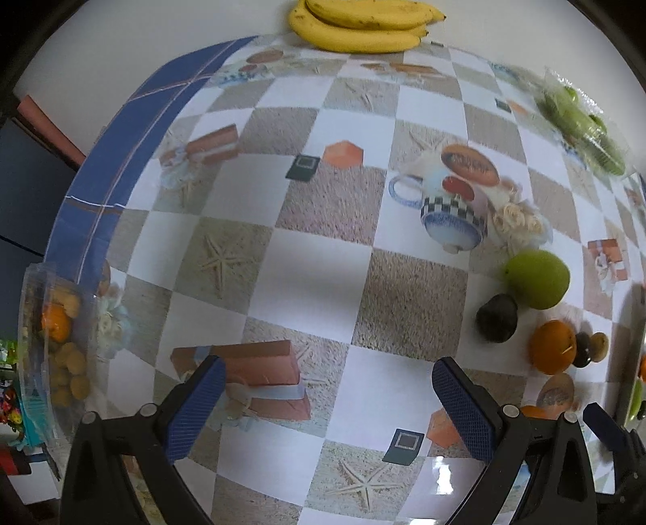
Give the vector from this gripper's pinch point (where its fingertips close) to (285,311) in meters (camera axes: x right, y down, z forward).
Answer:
(-0.025, -0.018, 0.016)

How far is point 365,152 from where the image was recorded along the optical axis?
16.5 centimetres

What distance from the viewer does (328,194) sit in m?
0.16

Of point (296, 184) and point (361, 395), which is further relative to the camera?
point (296, 184)

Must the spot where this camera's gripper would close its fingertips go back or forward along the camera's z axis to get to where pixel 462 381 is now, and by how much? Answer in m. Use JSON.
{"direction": "back", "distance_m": 0.048}

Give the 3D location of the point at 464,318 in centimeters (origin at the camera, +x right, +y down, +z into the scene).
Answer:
(8.5, 2.1, 13.6)

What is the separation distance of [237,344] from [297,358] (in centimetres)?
3.9

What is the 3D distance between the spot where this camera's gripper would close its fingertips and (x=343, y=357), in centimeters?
1.4

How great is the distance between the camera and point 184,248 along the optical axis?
163mm

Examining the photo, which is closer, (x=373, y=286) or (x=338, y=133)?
(x=373, y=286)

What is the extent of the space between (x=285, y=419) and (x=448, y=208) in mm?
173

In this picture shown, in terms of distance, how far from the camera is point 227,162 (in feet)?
0.58

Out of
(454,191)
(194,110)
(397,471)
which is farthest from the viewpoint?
(194,110)

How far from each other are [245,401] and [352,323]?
82 millimetres

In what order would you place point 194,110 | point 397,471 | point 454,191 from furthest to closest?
point 194,110, point 454,191, point 397,471

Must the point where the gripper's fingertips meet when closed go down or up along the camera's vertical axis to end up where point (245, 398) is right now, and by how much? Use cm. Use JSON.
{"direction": "down", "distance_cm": 3.6}

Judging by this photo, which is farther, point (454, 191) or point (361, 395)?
point (454, 191)

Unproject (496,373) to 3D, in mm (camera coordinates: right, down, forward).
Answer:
(109, 58, 126)

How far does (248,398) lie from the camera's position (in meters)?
0.14

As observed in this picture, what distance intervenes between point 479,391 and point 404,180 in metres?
0.14

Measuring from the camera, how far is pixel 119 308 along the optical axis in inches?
6.27

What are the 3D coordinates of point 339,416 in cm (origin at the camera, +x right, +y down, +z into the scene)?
(0.7, 7.7, 13.0)

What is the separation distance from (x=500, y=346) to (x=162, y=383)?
0.24m

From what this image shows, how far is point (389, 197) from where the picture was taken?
15.6 cm

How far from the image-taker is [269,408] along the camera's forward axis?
13.4 cm

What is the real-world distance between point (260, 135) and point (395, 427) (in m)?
0.24

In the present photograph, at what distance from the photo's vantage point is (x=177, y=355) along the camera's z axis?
0.480 feet
